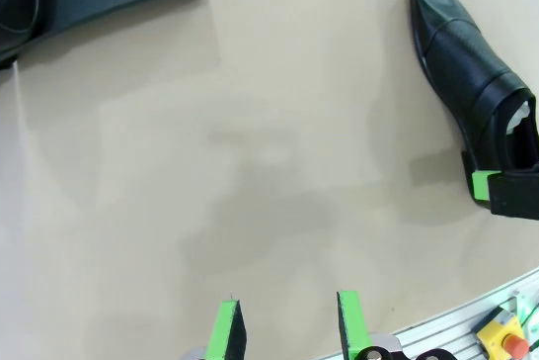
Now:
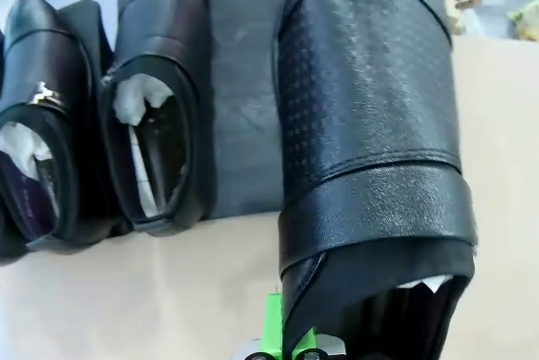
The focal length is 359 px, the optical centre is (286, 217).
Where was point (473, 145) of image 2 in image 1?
out of view
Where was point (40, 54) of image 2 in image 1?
out of view
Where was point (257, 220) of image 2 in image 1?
[109, 39]
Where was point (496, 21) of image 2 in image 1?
out of view
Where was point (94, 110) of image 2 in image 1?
out of view
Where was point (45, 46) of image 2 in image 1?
out of view
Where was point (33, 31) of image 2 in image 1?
out of view
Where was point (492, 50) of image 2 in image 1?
out of view
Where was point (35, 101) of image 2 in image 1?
out of view
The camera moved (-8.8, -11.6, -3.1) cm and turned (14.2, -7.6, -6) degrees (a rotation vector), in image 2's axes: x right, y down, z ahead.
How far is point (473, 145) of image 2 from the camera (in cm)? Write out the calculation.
Same point in image 1: out of view, so can't triangulate
Depth by eye ~ 39.6 cm
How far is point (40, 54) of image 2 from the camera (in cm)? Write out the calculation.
Same point in image 1: out of view, so can't triangulate
Depth by eye ~ 24.1 cm
